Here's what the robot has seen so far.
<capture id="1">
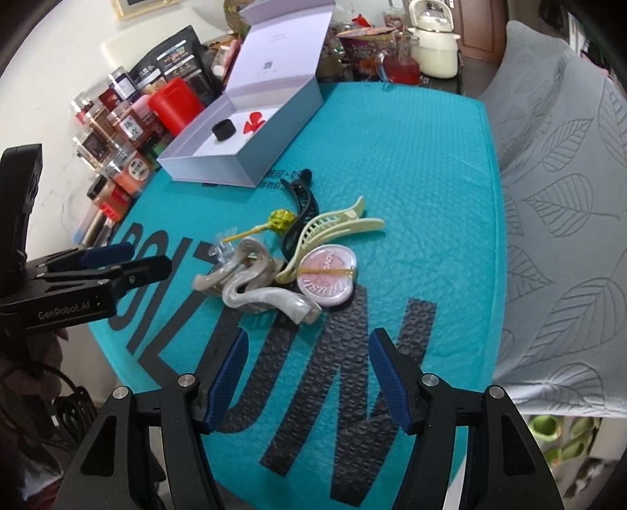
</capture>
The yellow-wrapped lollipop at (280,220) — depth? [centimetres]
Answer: 22.5 centimetres.
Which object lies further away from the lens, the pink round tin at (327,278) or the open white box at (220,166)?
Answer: The open white box.
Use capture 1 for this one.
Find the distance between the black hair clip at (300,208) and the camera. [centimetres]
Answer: 23.5 centimetres.
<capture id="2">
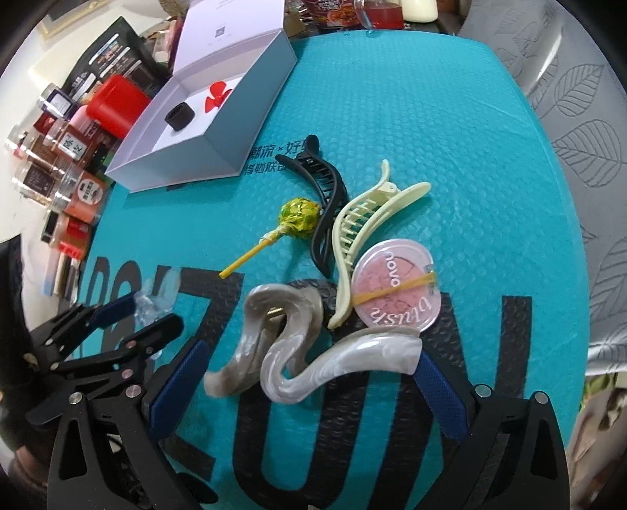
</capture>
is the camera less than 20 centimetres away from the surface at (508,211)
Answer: Yep.
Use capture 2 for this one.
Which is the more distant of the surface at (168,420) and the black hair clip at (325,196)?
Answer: The black hair clip at (325,196).
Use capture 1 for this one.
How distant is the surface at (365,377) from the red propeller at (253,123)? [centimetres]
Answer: 37.0 centimetres.
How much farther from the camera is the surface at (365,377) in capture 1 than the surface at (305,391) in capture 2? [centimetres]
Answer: 6.3 centimetres.
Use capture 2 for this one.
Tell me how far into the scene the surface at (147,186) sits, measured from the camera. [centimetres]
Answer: 25.0 centimetres.
